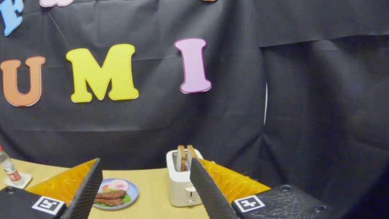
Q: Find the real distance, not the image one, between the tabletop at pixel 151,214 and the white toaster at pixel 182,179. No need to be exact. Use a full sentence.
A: Measured in 3D, the distance from the tabletop at pixel 151,214 to the white toaster at pixel 182,179 is 198 millimetres.
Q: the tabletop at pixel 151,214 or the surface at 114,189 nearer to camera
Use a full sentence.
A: In the depth comparison of the tabletop at pixel 151,214 and the surface at 114,189, the closer one is the tabletop at pixel 151,214.
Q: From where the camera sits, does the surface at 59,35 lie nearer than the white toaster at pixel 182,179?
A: no
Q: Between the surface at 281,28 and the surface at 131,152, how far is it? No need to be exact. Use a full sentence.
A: Taking depth into account, the surface at 131,152 and the surface at 281,28 are 1055 millimetres apart.
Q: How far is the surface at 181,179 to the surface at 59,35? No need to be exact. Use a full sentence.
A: The surface at 181,179 and the surface at 59,35 sit about 948 millimetres from each other.
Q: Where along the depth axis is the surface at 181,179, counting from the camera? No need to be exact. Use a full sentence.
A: The camera sees the surface at 181,179 at a depth of 491 millimetres.
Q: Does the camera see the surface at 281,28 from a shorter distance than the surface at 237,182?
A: no
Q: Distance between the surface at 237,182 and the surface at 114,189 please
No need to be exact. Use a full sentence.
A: The surface at 237,182 and the surface at 114,189 sit about 648 millimetres from each other.
